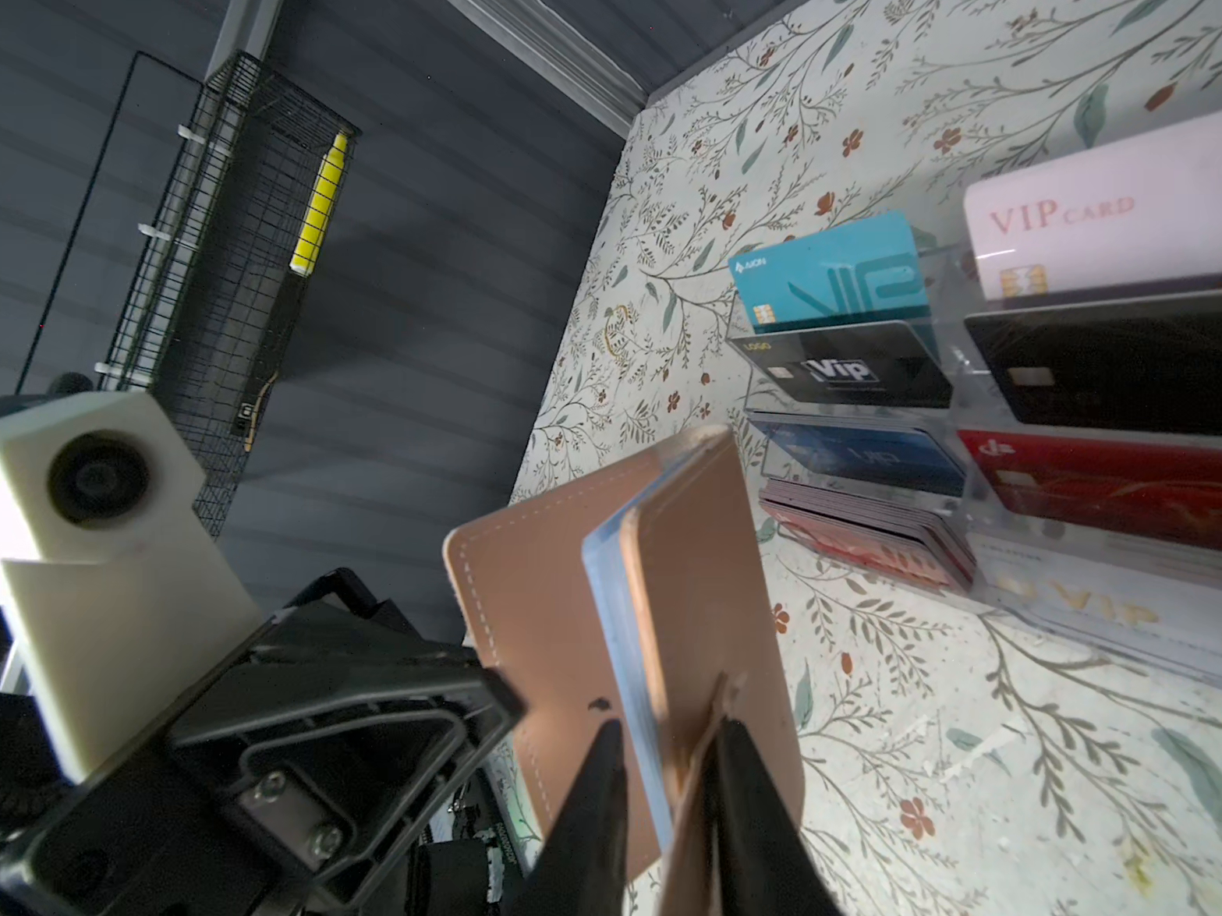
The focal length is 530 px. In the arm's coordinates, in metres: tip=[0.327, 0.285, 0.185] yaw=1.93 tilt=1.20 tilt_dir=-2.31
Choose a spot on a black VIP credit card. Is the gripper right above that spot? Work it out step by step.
Black VIP credit card: at (864, 362)
Going straight down, the gripper lands at: (1026, 753)
Offset right in the image ≈ 0.009 m (measured in the arm's xy plane; from this camera angle, the point appears left of the landing spot)
Offset up in the image ≈ 0.124 m
Image right, in the arm's axes = (cos(yaw), sin(yaw)) = (cos(1.93), sin(1.93)) = (-0.352, 0.936)
Image up, in the arm's axes = (-sin(yaw), cos(yaw)) = (-0.936, -0.352)
Move = offset right × image right + offset up × image up = 0.009 × (-0.352, 0.936) + 0.124 × (-0.936, -0.352) = (-0.119, -0.035) m
Target = tip + move = (0.327, 0.285) + (-0.119, -0.035) = (0.208, 0.250) m
Length of the move = √((-0.119)² + (-0.035)²) = 0.124 m
Lined up (within 0.02 m)? 0.124 ≥ 0.02, so no
